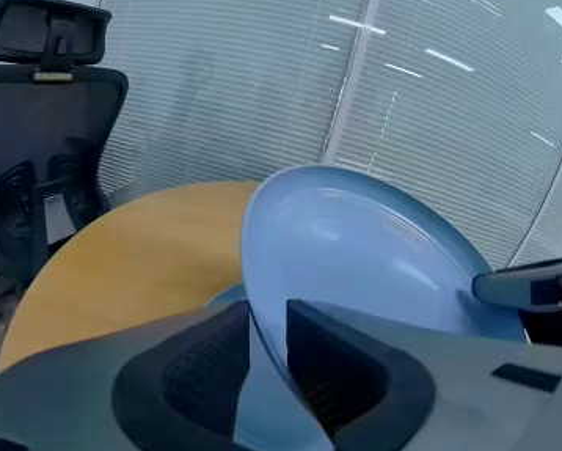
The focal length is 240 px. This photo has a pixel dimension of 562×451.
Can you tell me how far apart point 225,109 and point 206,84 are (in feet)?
0.405

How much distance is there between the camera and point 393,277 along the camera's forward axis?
17.7 cm

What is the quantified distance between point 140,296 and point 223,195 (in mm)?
375

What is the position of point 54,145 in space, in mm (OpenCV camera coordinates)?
(-660, -211, 497)

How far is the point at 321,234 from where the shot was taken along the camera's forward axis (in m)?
0.168

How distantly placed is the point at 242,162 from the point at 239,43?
0.454 m

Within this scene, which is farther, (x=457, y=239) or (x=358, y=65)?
(x=358, y=65)

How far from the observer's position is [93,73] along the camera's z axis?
443 mm

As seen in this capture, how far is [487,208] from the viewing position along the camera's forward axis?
2.966 ft

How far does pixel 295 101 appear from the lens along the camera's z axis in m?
0.779

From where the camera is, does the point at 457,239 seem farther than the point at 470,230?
No

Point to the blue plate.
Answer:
[377,260]

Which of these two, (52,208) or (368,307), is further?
(52,208)

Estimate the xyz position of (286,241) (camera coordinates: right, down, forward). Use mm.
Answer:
(4, 10, 153)

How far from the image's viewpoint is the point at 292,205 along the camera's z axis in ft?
0.541

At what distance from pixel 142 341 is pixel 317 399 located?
2.73 inches

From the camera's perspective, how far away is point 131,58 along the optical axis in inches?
28.70

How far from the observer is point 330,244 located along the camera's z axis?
6.62 inches
